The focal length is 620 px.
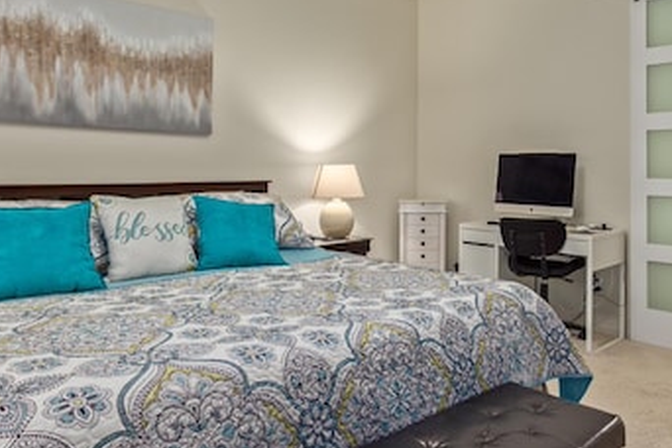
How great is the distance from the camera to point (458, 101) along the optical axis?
496 centimetres

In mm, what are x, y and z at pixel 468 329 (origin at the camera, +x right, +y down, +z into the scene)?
(452, 349, 2094)

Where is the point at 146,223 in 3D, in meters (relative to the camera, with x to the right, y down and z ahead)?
(-0.86, -0.02, 3.01)

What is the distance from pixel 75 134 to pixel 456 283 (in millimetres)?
2286

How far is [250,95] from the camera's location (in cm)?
420

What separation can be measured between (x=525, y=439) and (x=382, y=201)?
3.49m

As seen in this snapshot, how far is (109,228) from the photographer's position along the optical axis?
295 centimetres

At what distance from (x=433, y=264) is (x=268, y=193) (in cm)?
151

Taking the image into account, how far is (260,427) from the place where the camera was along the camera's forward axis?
61.4 inches

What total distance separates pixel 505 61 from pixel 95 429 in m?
4.04

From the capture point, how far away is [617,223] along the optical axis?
405 cm

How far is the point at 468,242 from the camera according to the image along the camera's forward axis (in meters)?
4.55

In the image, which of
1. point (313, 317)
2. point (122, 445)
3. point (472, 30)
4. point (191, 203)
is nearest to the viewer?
point (122, 445)

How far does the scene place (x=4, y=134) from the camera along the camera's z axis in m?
3.31

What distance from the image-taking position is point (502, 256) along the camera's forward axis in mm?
4524

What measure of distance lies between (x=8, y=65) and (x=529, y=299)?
2.77 metres

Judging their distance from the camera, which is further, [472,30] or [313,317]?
[472,30]

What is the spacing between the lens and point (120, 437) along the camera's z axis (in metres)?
1.39

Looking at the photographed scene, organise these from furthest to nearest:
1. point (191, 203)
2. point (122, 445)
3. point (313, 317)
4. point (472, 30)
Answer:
point (472, 30) > point (191, 203) > point (313, 317) > point (122, 445)

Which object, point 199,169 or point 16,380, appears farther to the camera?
point 199,169

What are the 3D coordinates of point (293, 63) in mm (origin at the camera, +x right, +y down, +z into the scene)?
(-290, -1148, 4400)

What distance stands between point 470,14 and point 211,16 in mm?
2094

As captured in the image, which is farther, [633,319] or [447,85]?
[447,85]
